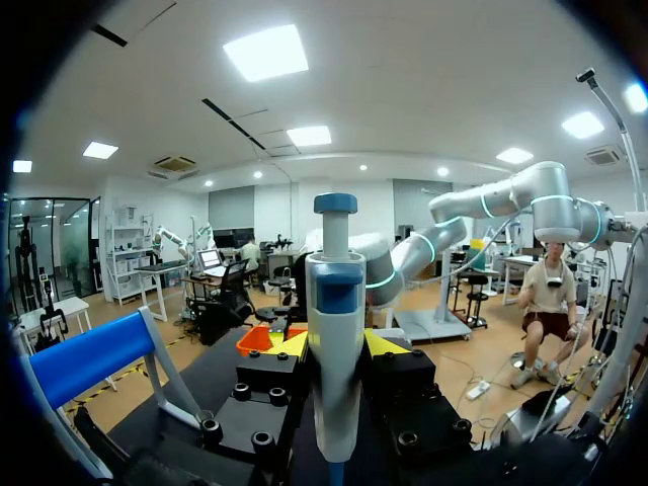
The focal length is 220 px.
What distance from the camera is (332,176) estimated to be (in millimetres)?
5069

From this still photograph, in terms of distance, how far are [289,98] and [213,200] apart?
15.461 ft

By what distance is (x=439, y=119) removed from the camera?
219.9 cm

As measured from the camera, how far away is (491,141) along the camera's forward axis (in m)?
2.404

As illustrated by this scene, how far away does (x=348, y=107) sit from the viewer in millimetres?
2138

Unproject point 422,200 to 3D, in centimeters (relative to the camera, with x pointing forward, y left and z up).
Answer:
(520.6, -232.9, 137.8)

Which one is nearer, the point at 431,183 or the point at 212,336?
the point at 212,336

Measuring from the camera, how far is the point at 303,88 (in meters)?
1.701

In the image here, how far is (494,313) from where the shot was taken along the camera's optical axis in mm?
2473

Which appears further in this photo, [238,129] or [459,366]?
[238,129]

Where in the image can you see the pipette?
[335,334]

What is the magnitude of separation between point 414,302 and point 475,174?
3.431 meters

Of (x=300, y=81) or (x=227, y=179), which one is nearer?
(x=300, y=81)

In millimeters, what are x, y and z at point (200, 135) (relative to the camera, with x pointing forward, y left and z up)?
(2270, 1888, 1677)

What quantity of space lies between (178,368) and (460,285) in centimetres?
505.3

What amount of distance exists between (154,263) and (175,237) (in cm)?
247.4

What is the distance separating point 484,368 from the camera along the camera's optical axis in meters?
1.357

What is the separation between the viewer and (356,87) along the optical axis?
1.712 metres
